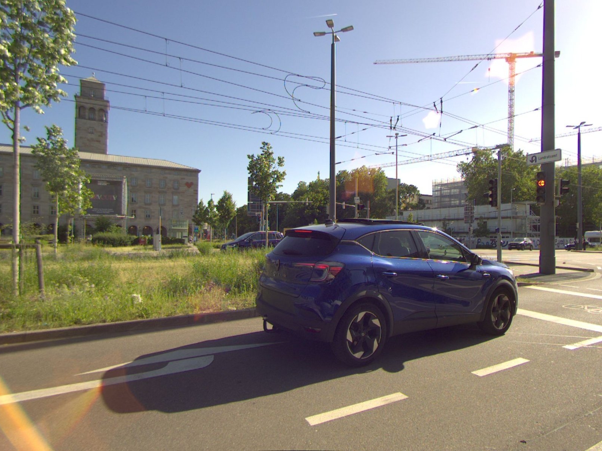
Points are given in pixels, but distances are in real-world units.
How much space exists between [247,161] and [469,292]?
57.2 ft

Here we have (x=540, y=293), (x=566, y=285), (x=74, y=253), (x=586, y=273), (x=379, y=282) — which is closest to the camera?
(x=379, y=282)

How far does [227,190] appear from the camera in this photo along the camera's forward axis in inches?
1721

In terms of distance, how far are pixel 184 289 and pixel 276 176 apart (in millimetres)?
13668

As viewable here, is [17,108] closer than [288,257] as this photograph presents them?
No

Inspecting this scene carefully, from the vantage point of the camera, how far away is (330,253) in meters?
4.09

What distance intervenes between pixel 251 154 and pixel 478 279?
17228 mm

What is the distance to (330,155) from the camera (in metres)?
24.1

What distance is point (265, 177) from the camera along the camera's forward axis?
20.2 m

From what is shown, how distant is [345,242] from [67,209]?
2956 cm

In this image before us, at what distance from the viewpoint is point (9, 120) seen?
6.11m

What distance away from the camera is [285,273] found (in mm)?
4196

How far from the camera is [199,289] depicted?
7.16m

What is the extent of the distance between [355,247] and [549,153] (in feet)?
40.1

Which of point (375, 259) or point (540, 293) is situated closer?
point (375, 259)

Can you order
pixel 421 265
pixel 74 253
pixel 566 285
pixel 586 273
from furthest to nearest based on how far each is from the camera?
pixel 74 253 → pixel 586 273 → pixel 566 285 → pixel 421 265

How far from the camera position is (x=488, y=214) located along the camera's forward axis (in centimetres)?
7556

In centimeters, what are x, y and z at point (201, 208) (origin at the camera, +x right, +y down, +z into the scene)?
(-1504, -256, 5603)

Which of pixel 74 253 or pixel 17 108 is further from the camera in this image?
pixel 74 253

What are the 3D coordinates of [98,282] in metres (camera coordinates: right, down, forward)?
(-3.78, 1.02, 6.90)

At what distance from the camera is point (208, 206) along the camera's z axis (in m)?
50.1

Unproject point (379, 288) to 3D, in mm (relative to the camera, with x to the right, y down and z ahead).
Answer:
(894, 694, 4206)

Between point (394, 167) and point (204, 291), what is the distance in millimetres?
44369
